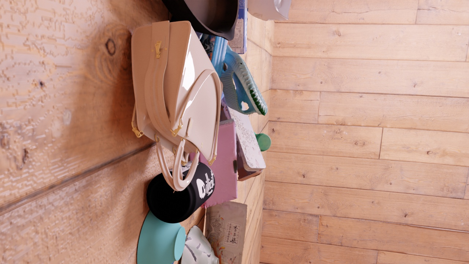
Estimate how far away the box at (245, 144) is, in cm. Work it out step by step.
Opposite edges: (224, 98), (247, 179)
True span ≈ 20.5 cm
Apparent span = √((247 - 224)² + (179 - 98)²) = 84 px
Focal length ≈ 340 px
Depth = focal length × true span / apparent span = 340 × 20.5 / 84 = 83.0 cm
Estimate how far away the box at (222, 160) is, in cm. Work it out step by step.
Opposite edges: (220, 121), (222, 202)
True span ≈ 17.8 cm
Apparent span = √((222 - 220)² + (202 - 121)²) = 81 px
Depth = focal length × true span / apparent span = 340 × 17.8 / 81 = 74.7 cm
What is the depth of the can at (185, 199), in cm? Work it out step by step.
Opposite edges: (146, 203), (214, 183)
True span ≈ 12.0 cm
Apparent span = √((214 - 146)² + (203 - 183)²) = 71 px
Depth = focal length × true span / apparent span = 340 × 12.0 / 71 = 57.5 cm
